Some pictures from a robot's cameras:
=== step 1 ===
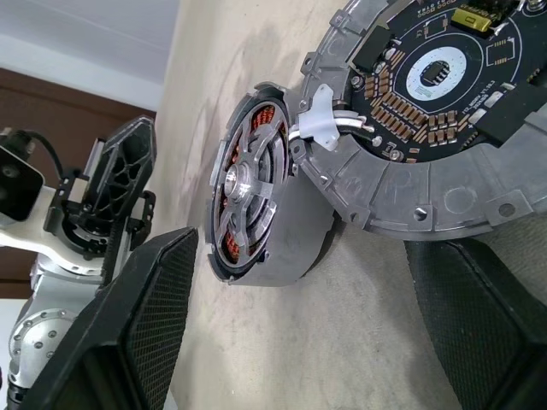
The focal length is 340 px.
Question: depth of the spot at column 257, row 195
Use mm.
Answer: 134 mm

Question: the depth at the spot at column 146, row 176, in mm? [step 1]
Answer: 196 mm

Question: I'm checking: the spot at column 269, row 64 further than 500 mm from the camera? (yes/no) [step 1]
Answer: no

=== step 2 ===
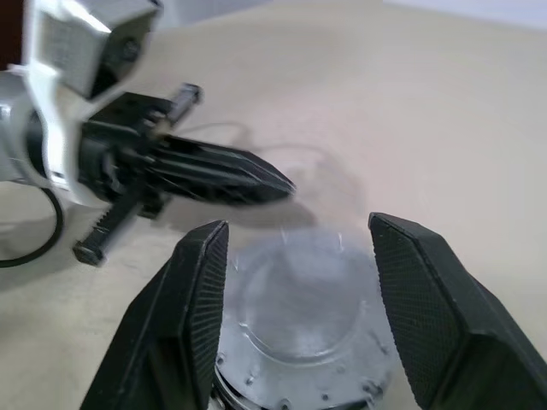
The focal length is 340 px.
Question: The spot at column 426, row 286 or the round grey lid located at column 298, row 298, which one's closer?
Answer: the spot at column 426, row 286

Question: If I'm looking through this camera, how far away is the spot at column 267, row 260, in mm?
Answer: 187 mm

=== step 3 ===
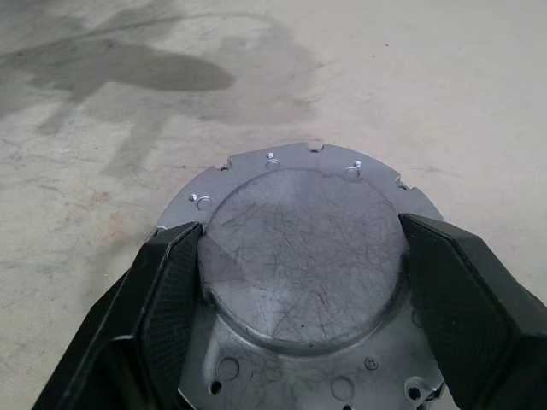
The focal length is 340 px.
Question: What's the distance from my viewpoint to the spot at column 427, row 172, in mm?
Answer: 149 mm

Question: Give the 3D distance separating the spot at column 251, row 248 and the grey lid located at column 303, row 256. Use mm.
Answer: 15 mm

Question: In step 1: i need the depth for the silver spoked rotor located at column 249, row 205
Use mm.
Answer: 139 mm

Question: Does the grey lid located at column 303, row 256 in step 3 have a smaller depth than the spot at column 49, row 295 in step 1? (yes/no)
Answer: yes

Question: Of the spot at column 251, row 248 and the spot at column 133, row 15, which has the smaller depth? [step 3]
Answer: the spot at column 251, row 248

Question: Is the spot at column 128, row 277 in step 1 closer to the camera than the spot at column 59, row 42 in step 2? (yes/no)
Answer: yes

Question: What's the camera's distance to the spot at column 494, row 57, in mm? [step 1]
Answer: 77 mm

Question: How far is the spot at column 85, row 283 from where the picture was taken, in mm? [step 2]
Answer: 220 mm

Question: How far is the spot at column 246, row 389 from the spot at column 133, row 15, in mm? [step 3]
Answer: 244 mm

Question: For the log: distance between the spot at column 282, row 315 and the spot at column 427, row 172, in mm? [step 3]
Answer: 101 mm

